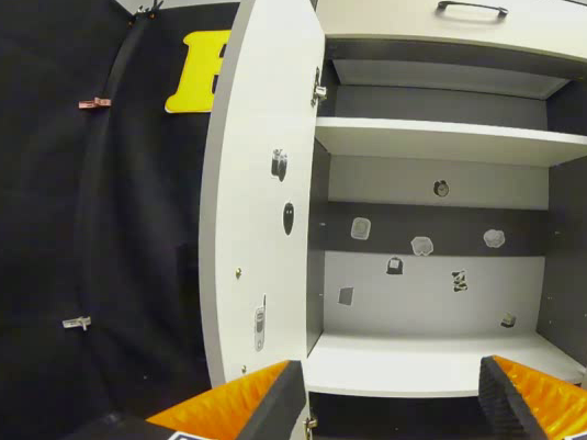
Measured from the camera, the point at (99, 226) is 79.2 cm away.
In the comparison between the point at (483, 251) and the point at (348, 372), the closer to the camera is the point at (348, 372).
Looking through the camera, the point at (409, 307) is about 69.9 cm away.
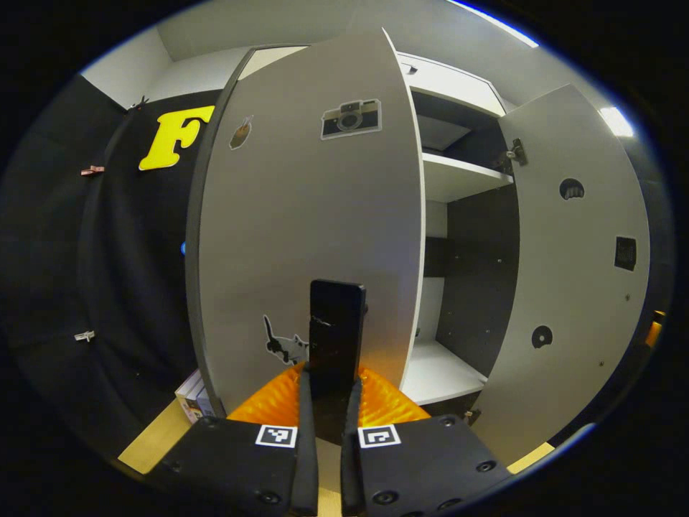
Measured from the camera, the point at (324, 261) is 13.0 cm away.
In the comparison between the point at (336, 343) and the point at (278, 258), the closer to the camera is the point at (336, 343).
Looking through the camera, the point at (377, 210) is about 12.1 cm away.
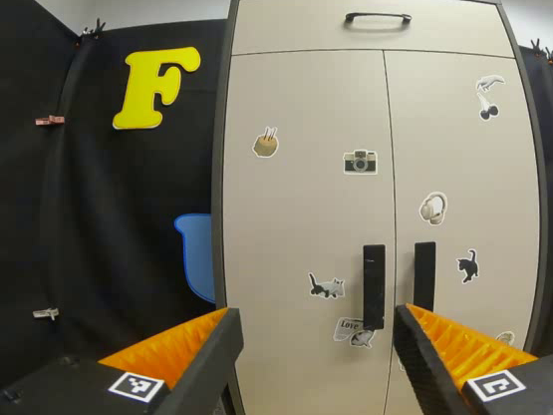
Measured from the camera, the point at (454, 24) is 40.9 cm away.
In the comparison between the point at (379, 222) and the point at (110, 304), the closer to the camera is the point at (379, 222).
Looking through the camera, the point at (468, 47) is about 40.5 cm away.
